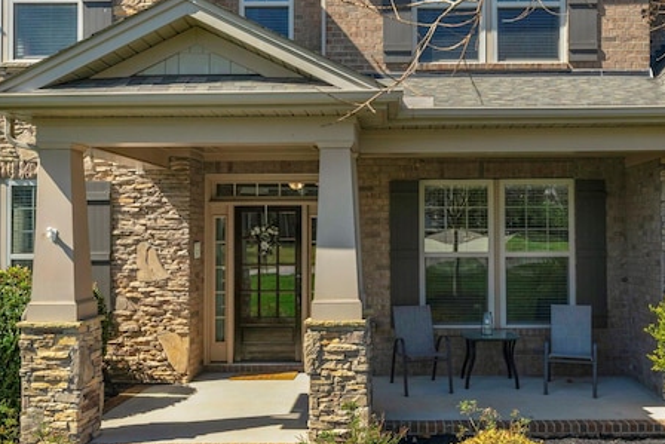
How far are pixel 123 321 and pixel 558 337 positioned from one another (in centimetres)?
545

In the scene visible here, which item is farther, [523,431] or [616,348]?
[616,348]

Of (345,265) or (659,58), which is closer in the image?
(345,265)

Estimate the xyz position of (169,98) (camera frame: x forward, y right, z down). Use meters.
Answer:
(5.56, -1.39, -1.06)

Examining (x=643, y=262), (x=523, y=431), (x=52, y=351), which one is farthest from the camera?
(x=643, y=262)

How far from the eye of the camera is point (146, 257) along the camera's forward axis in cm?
816

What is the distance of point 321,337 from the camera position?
5577mm

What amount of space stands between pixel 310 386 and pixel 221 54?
3.11 m

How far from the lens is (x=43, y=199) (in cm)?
599

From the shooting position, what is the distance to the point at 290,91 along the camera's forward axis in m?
5.44

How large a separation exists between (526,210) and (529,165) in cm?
59

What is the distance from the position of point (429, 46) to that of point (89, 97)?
421cm

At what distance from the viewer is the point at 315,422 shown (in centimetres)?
558

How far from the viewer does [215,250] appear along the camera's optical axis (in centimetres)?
880

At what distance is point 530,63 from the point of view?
7.80 m

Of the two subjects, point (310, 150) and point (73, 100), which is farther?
point (310, 150)

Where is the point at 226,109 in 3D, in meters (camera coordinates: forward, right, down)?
(5.67, -0.93, -1.00)

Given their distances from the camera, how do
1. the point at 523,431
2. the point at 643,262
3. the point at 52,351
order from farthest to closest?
the point at 643,262
the point at 52,351
the point at 523,431

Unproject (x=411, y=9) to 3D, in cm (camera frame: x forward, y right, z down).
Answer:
(796, 102, -272)

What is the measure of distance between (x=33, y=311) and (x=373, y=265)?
12.9 ft

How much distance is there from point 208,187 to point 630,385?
19.6 ft

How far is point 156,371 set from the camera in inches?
319

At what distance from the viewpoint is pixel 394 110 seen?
603 cm
